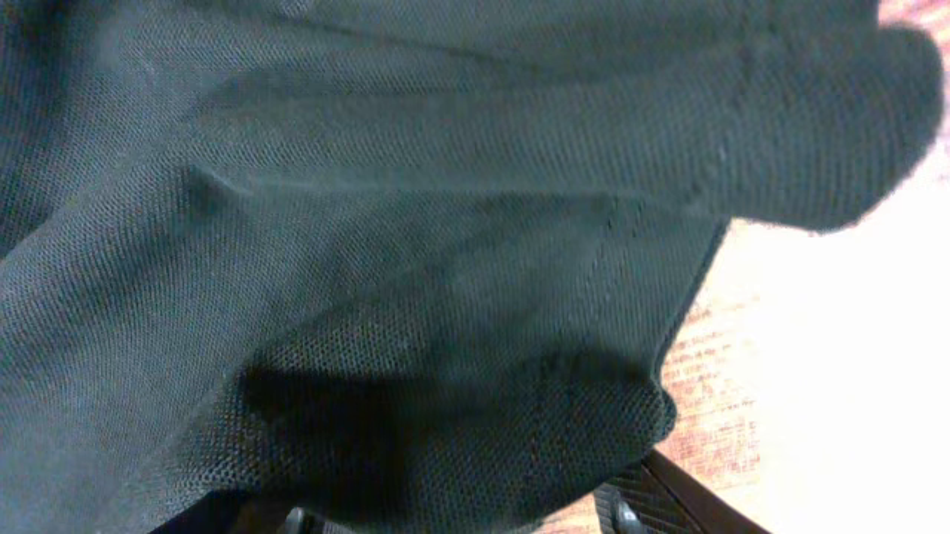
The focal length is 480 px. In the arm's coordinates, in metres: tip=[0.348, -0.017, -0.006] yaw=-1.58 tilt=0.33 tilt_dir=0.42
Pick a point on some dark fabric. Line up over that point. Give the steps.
Dark fabric: at (367, 206)
Going straight down, the gripper lands at: (471, 434)
Offset right in the picture ≈ -0.019 m
Offset up in the picture ≈ 0.047 m
Picture right, in the arm's axes = (cos(yaw), sin(yaw)) = (cos(-1.58), sin(-1.58)) = (-0.009, -1.000)
Picture up, in the arm's axes = (-sin(yaw), cos(yaw)) = (1.000, -0.009)
Move = offset right × picture right + offset up × picture up = -0.019 × (-0.009, -1.000) + 0.047 × (1.000, -0.009) = (0.047, 0.019) m
Goal = tip + move = (0.348, -0.017) + (0.047, 0.019) = (0.395, 0.002) m
Distance to move = √(0.047² + 0.019²) = 0.051 m
Lined up before the move (within 0.02 m)? 0.051 ≥ 0.02, so no
